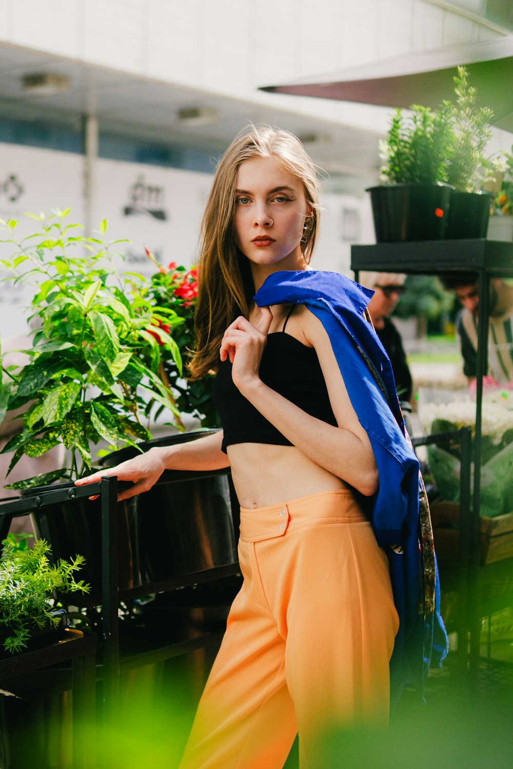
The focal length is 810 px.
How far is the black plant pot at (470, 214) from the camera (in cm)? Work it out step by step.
Edge pixels: (467, 191), (467, 238)
Real span ~ 18.3 cm
Span in pixels = 238 - 191 = 47 px
Distance from the camera = focal length * real span / span in pixels = 810 * 18.3 / 47 = 315.4 cm
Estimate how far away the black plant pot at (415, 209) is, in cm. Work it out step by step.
Edge pixels: (367, 190), (453, 190)
Real span ~ 33.2 cm
Span in pixels = 453 - 367 = 86 px
Distance from the camera = focal length * real span / span in pixels = 810 * 33.2 / 86 = 312.7 cm
